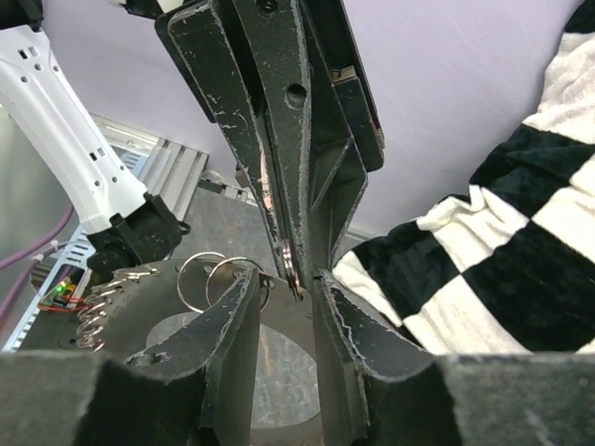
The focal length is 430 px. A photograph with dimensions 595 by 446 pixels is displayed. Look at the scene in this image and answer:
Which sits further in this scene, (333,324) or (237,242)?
(237,242)

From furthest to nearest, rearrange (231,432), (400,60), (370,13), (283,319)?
(400,60), (370,13), (283,319), (231,432)

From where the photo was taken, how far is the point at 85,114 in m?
0.420

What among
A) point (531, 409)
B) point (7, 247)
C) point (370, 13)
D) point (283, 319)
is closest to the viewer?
point (531, 409)

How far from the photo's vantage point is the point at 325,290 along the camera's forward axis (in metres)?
0.120

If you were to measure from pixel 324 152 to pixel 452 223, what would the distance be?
51.4 cm

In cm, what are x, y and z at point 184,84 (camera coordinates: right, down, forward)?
(-18.0, -22.1, 68.5)

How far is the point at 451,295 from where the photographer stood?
2.002 ft

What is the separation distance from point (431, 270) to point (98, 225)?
1.509ft

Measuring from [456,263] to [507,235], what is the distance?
7.9 cm

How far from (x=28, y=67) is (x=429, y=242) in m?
0.559

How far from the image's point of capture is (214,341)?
0.085 metres

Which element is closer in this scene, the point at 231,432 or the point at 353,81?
the point at 231,432

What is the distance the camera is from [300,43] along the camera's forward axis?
156mm

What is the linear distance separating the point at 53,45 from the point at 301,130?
66.4 centimetres

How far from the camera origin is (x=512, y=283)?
564 mm

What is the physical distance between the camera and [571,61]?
57.8cm

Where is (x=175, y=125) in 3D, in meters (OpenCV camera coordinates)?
(-0.212, -0.169, 0.739)

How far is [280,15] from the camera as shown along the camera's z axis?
0.153 metres

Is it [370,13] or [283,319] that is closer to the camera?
[283,319]

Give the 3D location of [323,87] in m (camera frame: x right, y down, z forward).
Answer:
(0.011, -0.057, 0.181)

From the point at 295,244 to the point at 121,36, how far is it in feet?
2.035

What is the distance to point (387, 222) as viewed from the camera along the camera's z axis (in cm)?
84.6
